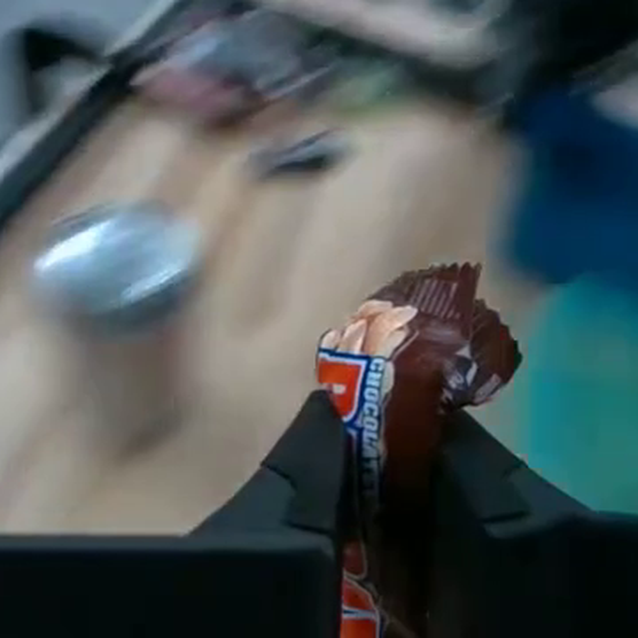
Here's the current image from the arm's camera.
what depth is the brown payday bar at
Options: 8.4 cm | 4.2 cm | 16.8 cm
8.4 cm
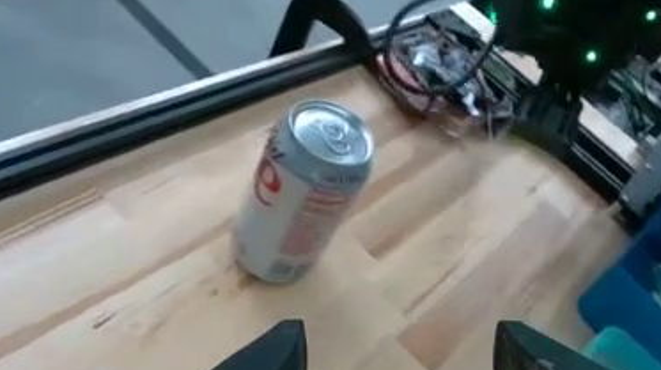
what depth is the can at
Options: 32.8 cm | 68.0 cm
32.8 cm
